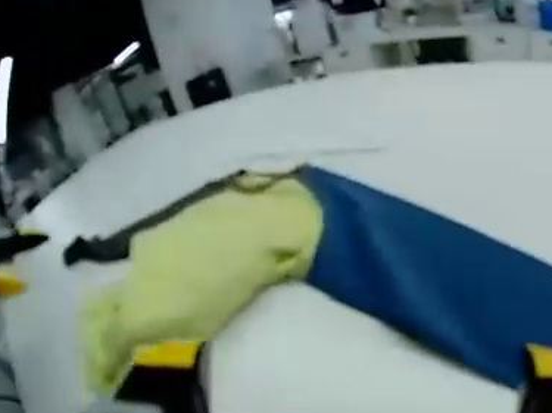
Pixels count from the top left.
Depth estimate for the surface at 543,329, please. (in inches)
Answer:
It's 5.1 inches away.
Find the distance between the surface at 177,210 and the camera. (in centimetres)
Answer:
It's 47.2 centimetres away.
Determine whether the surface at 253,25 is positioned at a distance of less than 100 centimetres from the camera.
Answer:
No
